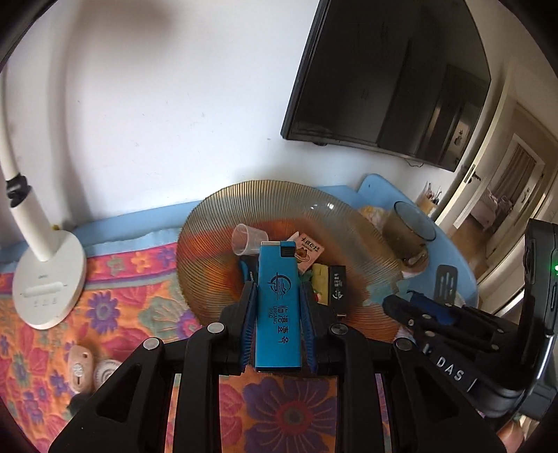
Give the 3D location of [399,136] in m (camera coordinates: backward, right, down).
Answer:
(-0.345, 0.245, -0.191)

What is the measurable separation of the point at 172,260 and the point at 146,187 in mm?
136

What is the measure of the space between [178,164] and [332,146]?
31.3 centimetres

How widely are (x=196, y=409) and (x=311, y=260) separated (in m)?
0.261

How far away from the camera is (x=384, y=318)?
0.206 metres

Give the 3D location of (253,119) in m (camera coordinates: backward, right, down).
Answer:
(-0.307, -0.037, -0.180)

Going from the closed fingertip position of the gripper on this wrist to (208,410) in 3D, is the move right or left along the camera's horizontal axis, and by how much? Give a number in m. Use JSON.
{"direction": "left", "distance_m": 0.017}

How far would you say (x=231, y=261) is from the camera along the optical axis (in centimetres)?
27.6

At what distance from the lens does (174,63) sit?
186mm

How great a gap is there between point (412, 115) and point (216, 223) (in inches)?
16.37

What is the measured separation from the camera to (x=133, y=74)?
166 millimetres

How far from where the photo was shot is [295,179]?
17.70 inches

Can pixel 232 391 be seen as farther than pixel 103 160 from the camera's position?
No

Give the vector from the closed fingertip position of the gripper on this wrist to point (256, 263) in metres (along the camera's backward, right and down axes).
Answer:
(-0.141, -0.025, 0.005)

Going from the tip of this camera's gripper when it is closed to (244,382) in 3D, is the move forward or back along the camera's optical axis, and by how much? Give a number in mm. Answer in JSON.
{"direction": "forward", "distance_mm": 46}

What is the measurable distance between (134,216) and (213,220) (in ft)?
0.525

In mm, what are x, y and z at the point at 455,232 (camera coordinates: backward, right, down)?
(-2537, 2854, 2)

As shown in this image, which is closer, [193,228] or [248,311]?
[248,311]

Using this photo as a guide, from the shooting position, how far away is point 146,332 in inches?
7.22

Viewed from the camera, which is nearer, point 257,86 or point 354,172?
point 257,86

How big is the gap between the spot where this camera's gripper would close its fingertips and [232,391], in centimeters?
13.4

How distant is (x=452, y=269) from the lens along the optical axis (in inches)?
9.87

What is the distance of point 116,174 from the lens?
0.814 ft

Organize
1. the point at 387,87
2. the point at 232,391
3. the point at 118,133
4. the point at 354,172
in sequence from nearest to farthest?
the point at 232,391, the point at 118,133, the point at 387,87, the point at 354,172

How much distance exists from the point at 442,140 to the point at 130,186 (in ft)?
2.527

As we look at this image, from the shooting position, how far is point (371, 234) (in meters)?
0.296

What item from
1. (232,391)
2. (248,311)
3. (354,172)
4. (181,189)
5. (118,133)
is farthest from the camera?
(354,172)
